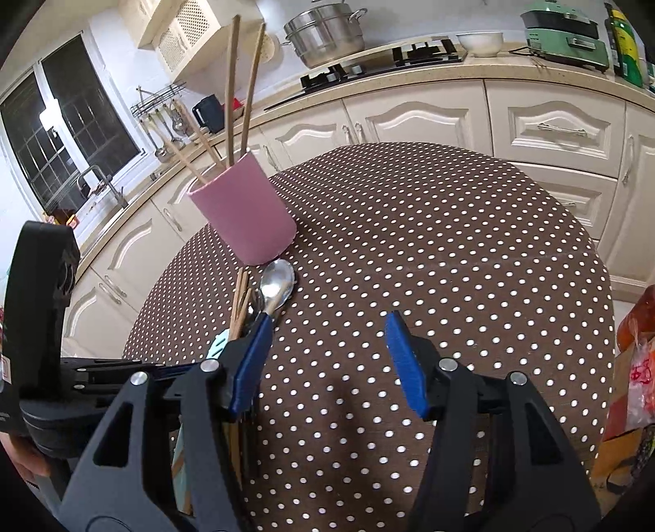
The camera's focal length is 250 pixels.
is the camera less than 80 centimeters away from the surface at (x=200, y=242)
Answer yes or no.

Yes.

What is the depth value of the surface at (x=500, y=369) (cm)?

10.8 centimeters from the camera.

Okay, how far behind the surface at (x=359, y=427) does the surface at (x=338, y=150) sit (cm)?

30.9 centimeters, approximately.

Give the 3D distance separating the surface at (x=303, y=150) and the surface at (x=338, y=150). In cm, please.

Somewhere around 48.7 centimeters.

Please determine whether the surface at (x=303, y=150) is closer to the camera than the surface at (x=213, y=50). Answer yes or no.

Yes.

